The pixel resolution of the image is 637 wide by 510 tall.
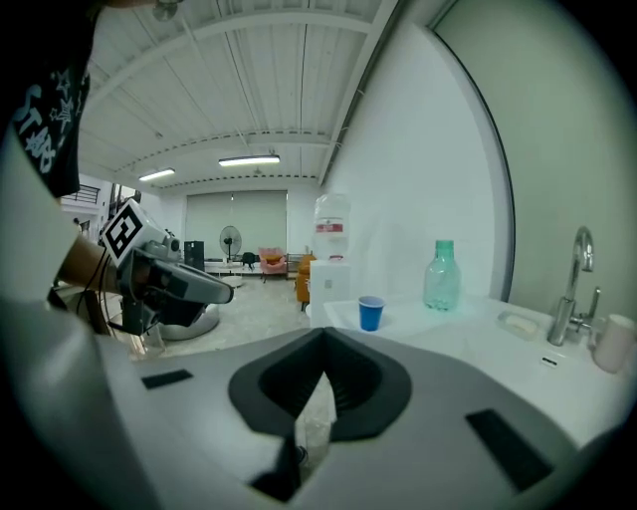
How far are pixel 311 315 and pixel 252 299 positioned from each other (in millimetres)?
1839

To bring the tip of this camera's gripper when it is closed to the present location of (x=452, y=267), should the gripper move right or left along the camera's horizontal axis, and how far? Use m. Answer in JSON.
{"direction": "right", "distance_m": 0.434}

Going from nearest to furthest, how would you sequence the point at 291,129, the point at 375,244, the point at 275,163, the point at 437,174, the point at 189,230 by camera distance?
the point at 437,174 < the point at 375,244 < the point at 291,129 < the point at 275,163 < the point at 189,230

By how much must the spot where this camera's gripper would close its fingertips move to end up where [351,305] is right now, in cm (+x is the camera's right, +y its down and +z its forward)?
(10.5, 12.1, 37.0)

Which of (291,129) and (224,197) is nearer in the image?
(291,129)

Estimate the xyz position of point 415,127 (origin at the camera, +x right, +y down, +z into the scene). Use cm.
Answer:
(53.4, -71.8, 62.9)

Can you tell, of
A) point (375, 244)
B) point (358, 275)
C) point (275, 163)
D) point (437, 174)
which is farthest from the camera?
point (275, 163)

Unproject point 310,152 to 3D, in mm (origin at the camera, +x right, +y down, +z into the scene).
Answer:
(-259, -2129, 2876)

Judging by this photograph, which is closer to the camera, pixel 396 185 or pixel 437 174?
pixel 437 174

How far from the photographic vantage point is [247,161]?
2.429 m

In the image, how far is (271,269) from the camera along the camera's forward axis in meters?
3.585

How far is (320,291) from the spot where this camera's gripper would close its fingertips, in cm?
93.9

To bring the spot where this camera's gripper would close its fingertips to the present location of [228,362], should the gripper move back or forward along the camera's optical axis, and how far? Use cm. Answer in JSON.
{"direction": "back", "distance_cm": 5.4}

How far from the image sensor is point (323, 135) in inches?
91.69

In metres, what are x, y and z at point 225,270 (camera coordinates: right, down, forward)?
(-2.643, 0.492, 3.696)

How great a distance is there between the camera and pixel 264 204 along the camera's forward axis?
4125 millimetres

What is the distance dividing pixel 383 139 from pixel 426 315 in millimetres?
1255

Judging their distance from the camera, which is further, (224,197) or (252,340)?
(224,197)

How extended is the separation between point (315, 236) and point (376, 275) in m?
0.594

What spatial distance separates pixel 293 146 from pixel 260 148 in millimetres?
683

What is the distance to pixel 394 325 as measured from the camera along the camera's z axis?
37.4 cm

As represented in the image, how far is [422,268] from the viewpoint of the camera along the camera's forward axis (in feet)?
2.269

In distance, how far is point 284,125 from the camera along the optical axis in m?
2.029

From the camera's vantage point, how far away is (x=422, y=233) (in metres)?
0.694

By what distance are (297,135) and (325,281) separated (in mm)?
2641

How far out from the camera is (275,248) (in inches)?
162.14

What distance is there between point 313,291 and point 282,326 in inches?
38.89
